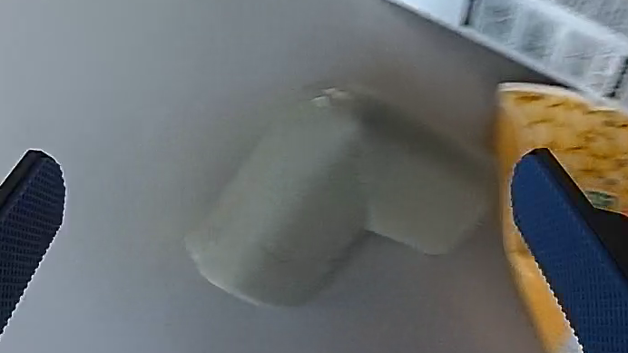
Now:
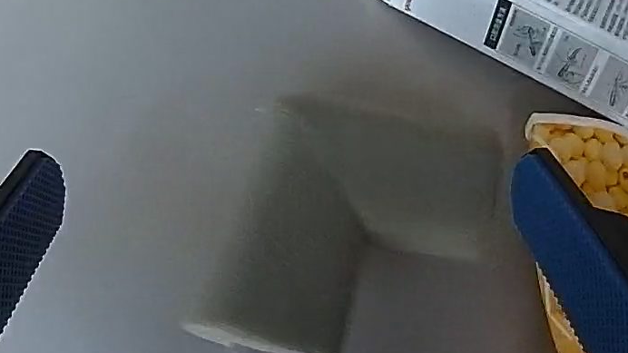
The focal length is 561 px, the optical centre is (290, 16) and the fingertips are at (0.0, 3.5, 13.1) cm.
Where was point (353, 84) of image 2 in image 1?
[351, 75]
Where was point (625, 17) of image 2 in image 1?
out of view
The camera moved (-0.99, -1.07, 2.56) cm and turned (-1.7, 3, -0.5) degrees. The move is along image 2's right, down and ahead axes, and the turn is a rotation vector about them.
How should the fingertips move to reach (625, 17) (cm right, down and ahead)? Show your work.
In image 1: out of view, so can't triangulate
Estimated depth ≈ 13.6 cm
Right of the camera ≈ 9.3 cm
Down from the camera ≈ 0.0 cm
From the fingertips = (right, down, depth) − fingertips = (9.3, 0.0, 13.6) − (0.0, 3.5, 13.1) = (9.3, -3.5, 0.5) cm
Between the fingers? no
